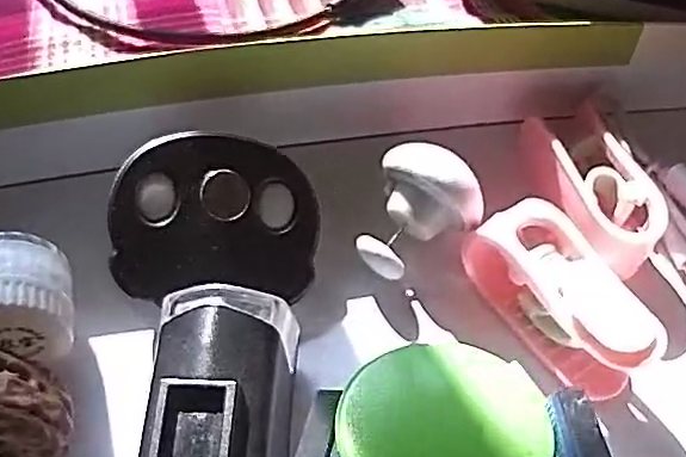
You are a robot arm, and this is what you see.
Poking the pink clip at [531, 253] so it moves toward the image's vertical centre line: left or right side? Right
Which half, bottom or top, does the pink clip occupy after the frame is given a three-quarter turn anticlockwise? Bottom
